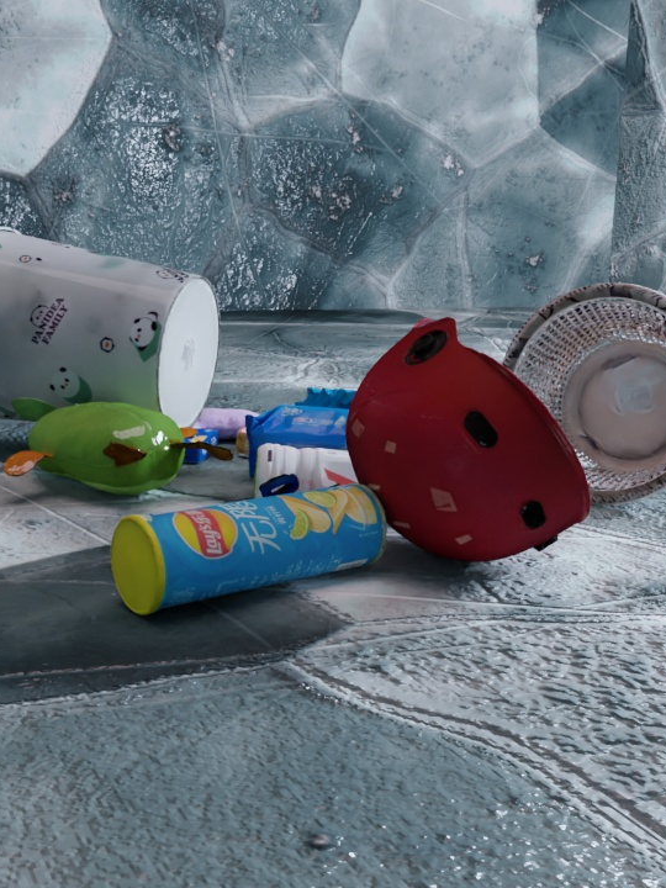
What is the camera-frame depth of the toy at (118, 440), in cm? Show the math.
Edge pixels: (22, 417), (232, 455)
True span parallel to the image plane ≈ 21.7 cm
Apparent span = √((232 - 22)² + (455 - 417)²) = 213 px
Focal length ≈ 1130 px
Distance = focal length · true span / apparent span = 1130 · 21.7 / 213 = 115.1 cm
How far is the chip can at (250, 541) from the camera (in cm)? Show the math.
Edge pixels: (111, 567), (387, 527)
True span parallel to the image plane ≈ 21.2 cm
Apparent span = √((387 - 111)² + (567 - 527)²) = 279 px
Distance = focal length · true span / apparent span = 1130 · 21.2 / 279 = 85.9 cm
